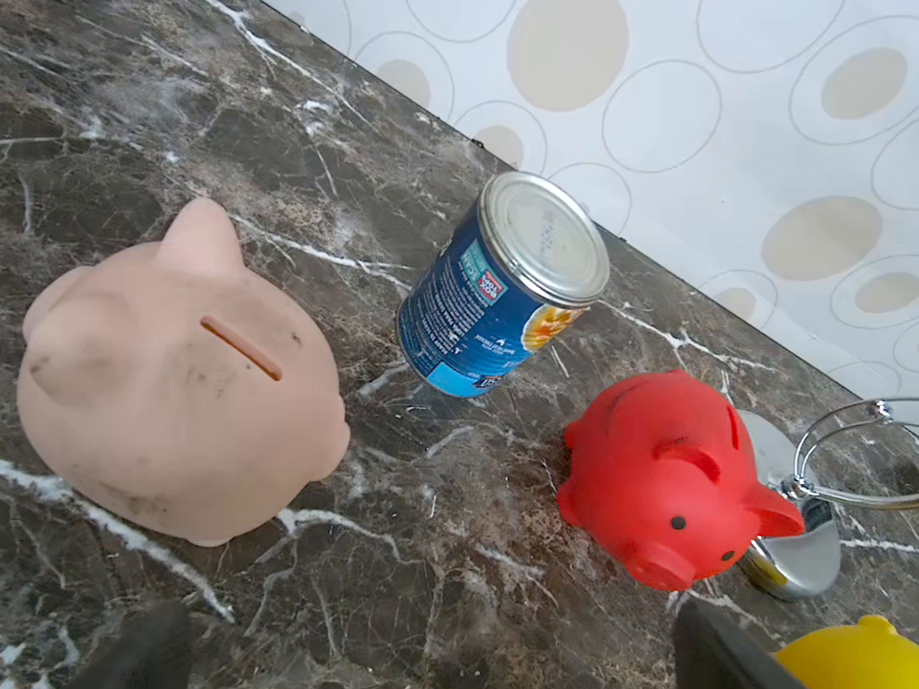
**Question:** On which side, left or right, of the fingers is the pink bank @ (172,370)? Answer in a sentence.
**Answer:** In the photo, the pink bank @ (172,370) is found to the left of the gripper.

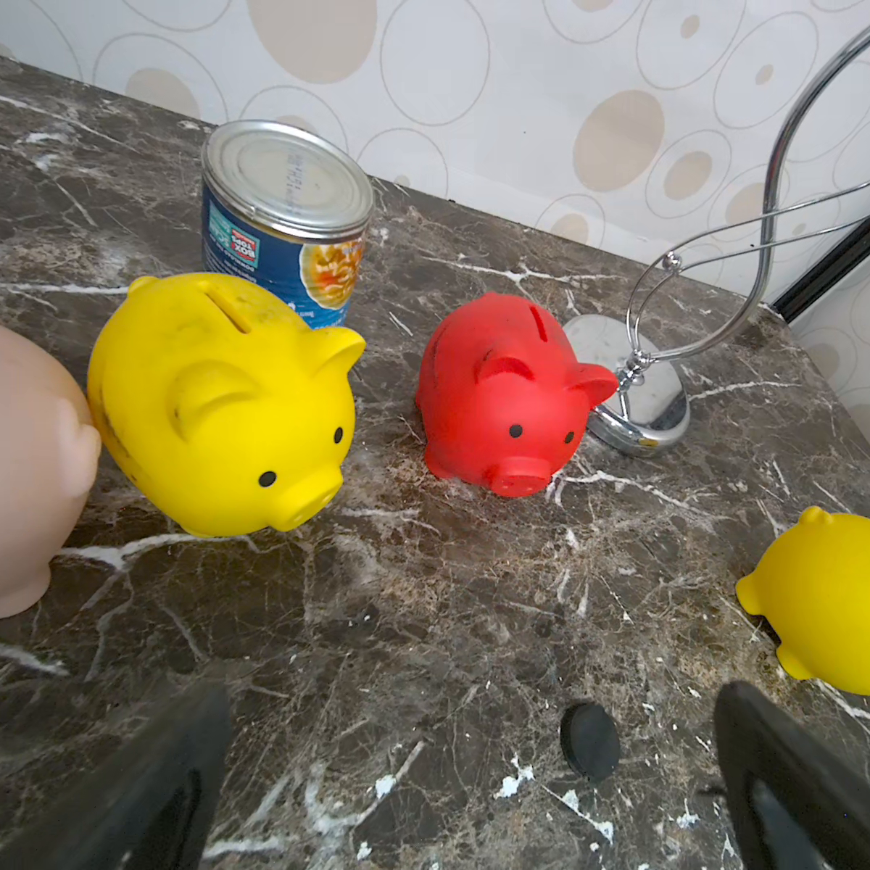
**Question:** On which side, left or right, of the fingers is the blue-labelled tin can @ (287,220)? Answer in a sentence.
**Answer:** In the photo, the blue-labelled tin can @ (287,220) is found to the left of the gripper.

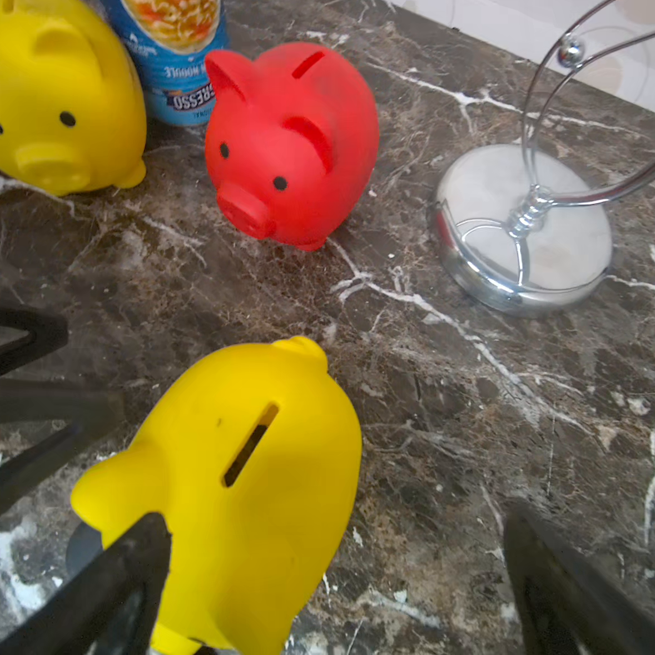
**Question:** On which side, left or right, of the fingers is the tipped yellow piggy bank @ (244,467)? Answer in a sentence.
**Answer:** In the photo, the tipped yellow piggy bank @ (244,467) is found to the left of the gripper.

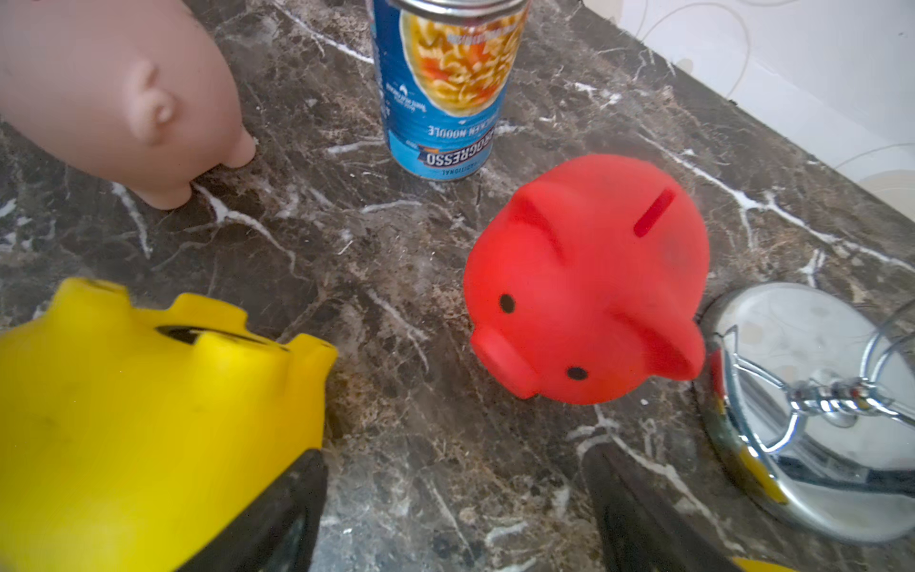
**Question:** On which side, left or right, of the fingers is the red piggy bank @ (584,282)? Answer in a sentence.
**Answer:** In the photo, the red piggy bank @ (584,282) is found to the right of the gripper.

